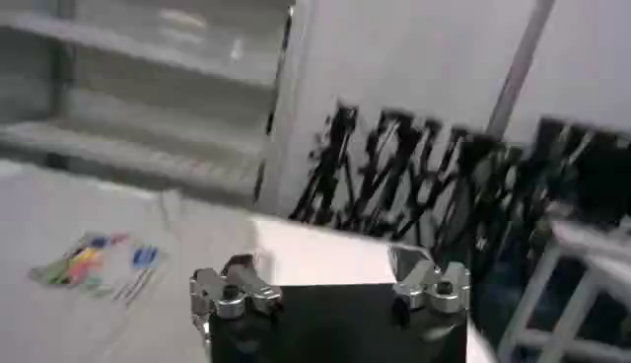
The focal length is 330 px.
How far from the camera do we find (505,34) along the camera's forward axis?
4.912ft

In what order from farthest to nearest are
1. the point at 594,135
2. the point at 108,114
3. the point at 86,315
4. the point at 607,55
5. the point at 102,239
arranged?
the point at 607,55 → the point at 594,135 → the point at 108,114 → the point at 102,239 → the point at 86,315

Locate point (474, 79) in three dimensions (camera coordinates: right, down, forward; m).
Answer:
(0.751, -0.524, 1.569)

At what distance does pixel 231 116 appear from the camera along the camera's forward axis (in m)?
1.284

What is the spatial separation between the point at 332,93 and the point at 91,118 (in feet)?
3.213

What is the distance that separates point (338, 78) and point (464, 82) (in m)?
0.610

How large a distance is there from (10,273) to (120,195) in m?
0.198

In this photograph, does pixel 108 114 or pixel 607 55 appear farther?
pixel 607 55

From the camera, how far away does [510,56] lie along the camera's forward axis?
1540mm

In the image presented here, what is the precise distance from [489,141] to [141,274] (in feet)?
4.224

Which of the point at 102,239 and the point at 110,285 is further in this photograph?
the point at 102,239

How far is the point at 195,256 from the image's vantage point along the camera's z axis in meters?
0.445

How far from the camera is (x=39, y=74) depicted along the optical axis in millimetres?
1195

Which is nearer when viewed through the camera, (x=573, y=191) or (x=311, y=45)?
(x=573, y=191)

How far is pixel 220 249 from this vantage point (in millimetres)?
469

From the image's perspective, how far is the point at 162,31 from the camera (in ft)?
4.372

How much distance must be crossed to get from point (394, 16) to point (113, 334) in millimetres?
1554

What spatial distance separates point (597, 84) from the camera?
5.049 feet

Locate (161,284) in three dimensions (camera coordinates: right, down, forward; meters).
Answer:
(-0.191, 0.116, 0.392)

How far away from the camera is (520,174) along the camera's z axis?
1.261 meters

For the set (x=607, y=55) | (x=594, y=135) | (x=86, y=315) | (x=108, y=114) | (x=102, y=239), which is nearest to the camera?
(x=86, y=315)

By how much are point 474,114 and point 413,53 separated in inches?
16.92

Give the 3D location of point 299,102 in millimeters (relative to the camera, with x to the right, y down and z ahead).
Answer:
(-96, -405, 1545)
